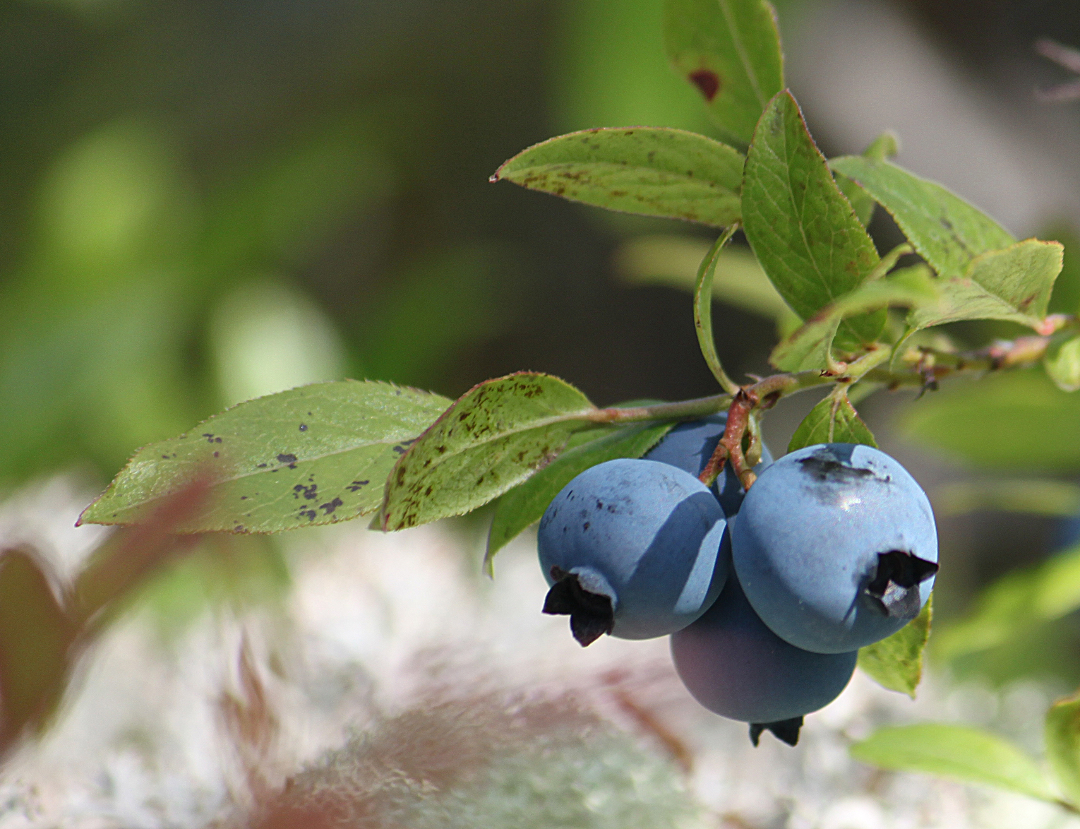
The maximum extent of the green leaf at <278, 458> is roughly 1.9 cm.
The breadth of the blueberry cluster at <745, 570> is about 1.9 cm.
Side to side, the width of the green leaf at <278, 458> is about 0.7 cm.
